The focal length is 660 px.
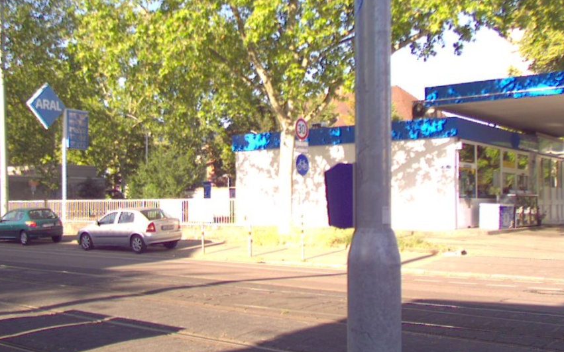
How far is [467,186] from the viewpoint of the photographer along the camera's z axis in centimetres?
2458

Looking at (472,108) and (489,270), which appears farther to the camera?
(472,108)

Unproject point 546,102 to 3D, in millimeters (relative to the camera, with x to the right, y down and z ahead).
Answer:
(8920, -2434, 24091)

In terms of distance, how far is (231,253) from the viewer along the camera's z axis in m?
20.0

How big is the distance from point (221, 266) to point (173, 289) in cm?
577

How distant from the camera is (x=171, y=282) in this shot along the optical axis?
11.4 meters

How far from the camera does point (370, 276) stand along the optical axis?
1413 cm

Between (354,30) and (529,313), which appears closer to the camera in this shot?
(354,30)

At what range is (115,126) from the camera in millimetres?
54718

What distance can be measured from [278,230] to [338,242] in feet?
9.48

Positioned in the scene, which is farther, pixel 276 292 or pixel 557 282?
pixel 557 282

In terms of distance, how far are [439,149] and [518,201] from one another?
455 cm

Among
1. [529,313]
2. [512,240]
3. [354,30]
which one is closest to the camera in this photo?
[354,30]

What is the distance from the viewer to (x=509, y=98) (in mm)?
22737

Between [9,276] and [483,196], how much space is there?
19.5 meters

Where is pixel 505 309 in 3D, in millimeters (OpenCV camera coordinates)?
(2782, 1648, 8759)

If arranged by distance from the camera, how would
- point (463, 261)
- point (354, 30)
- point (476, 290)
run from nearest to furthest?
point (354, 30), point (476, 290), point (463, 261)

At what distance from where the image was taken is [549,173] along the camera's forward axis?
34.3 meters

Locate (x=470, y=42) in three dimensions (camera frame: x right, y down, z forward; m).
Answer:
(5.27, -3.69, 19.79)

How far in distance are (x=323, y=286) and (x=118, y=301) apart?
3759 millimetres

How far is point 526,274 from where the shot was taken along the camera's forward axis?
48.4 feet

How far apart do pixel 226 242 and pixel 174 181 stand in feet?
32.2

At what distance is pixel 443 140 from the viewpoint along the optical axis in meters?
23.9
